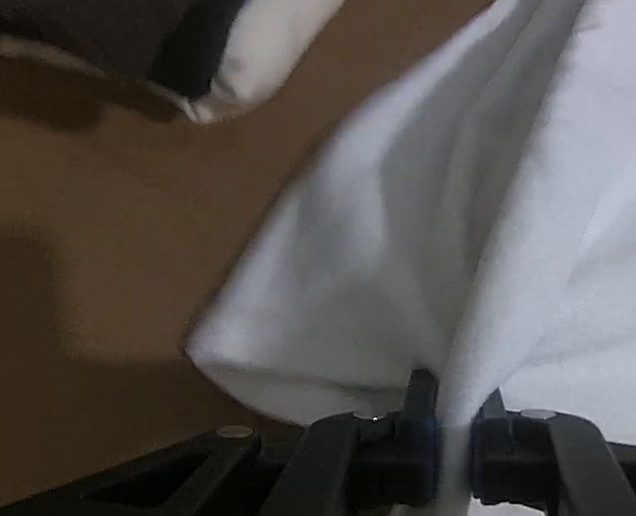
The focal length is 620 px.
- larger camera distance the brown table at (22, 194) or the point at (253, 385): the brown table at (22, 194)
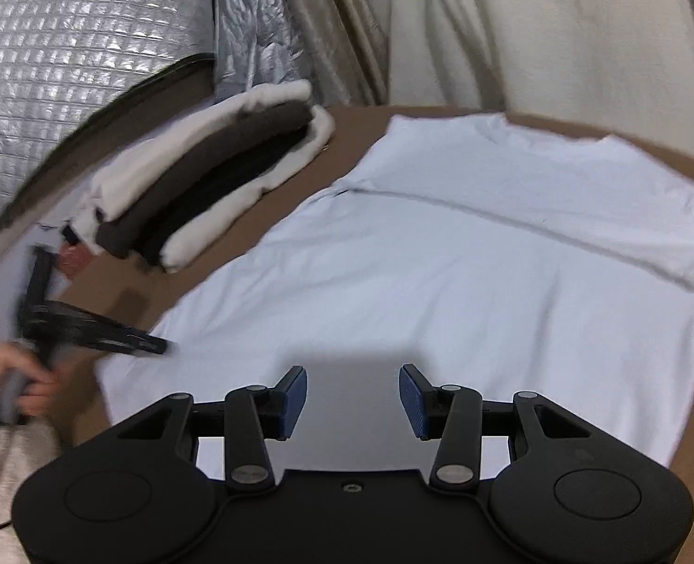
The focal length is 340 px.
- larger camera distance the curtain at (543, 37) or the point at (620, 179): the curtain at (543, 37)
